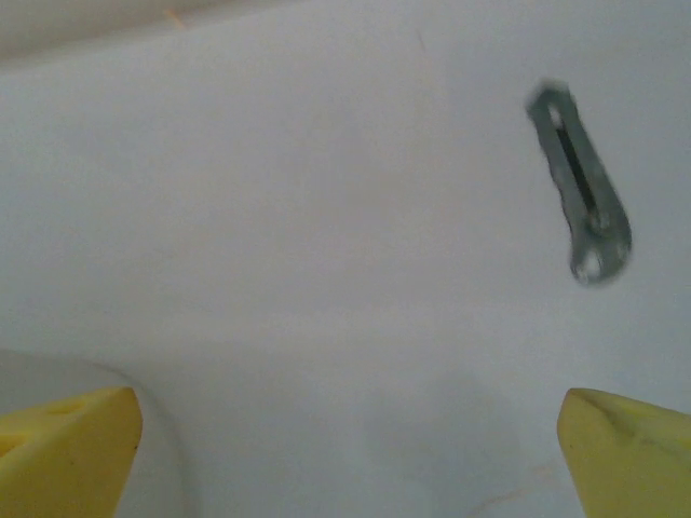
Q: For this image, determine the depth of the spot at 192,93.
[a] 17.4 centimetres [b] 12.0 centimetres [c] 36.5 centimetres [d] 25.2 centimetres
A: c
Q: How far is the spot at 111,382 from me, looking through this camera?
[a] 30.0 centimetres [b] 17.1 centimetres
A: a
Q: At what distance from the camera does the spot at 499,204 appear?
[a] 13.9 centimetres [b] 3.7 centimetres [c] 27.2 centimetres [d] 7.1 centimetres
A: c
